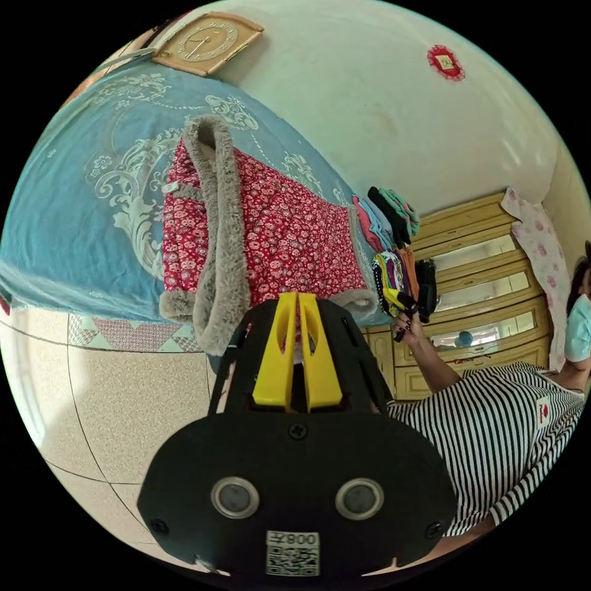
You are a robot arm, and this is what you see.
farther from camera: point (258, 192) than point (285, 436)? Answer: yes
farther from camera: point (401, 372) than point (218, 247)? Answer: yes
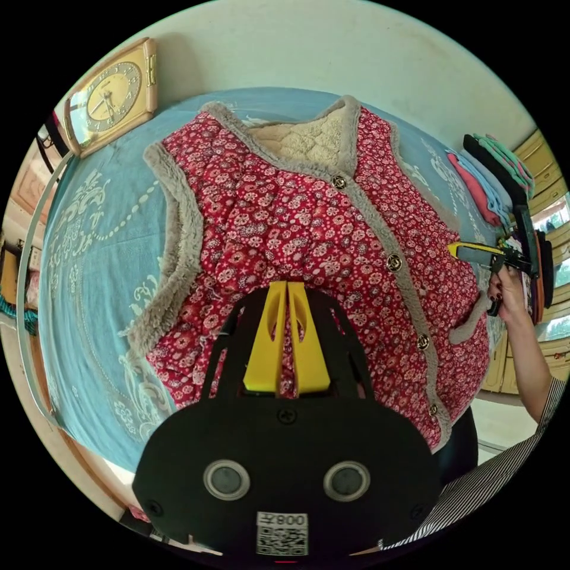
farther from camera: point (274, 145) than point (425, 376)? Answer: yes
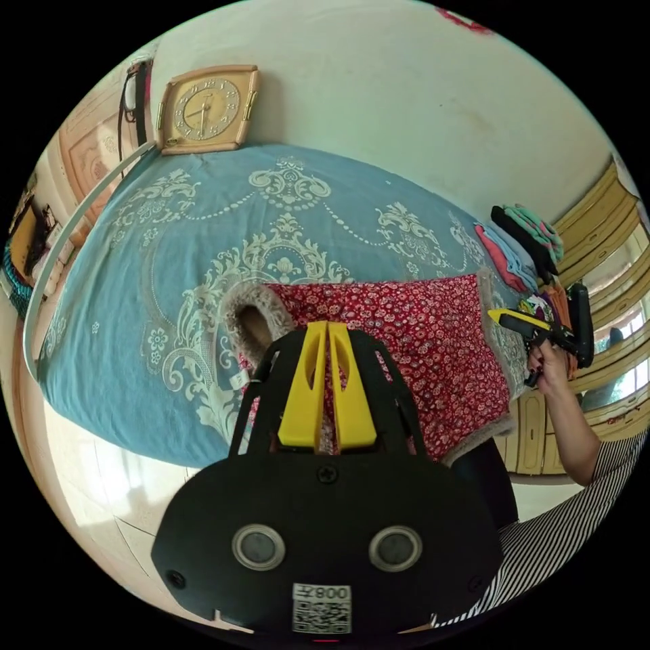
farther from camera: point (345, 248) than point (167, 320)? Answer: yes
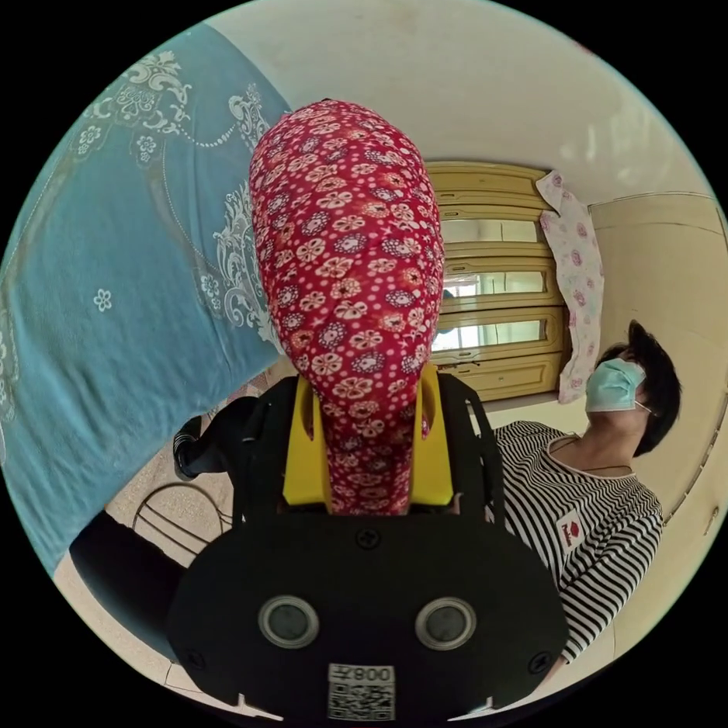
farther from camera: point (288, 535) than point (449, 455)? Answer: no
